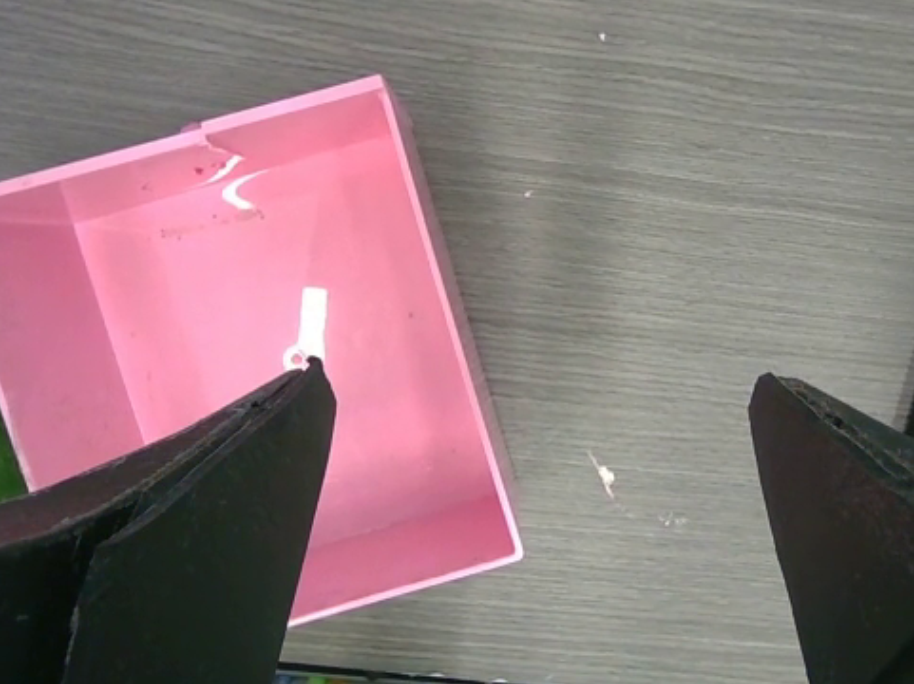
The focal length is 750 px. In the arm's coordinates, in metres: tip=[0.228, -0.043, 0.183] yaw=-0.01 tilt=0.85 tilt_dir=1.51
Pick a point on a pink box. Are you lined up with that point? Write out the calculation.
Pink box: at (145, 282)
Where the gripper would land, going straight down: (522, 330)
Offset right in the image: about -0.155 m
Offset up in the image: about 0.020 m
Image right, in the arm's axes = (cos(yaw), sin(yaw)) = (cos(-0.01), sin(-0.01)) = (1.000, -0.010)
Image up, in the arm's axes = (-sin(yaw), cos(yaw)) = (0.010, 1.000)
Move = offset right * image right + offset up * image up = -0.155 * (1.000, -0.010) + 0.020 * (0.010, 1.000) = (-0.155, 0.022) m
Target = tip + move = (0.228, -0.043) + (-0.155, 0.022) = (0.073, -0.021) m
Length of the move = sqrt((-0.155)^2 + 0.022^2) = 0.157 m
Lined up (within 0.02 m)? 0.157 >= 0.02, so no
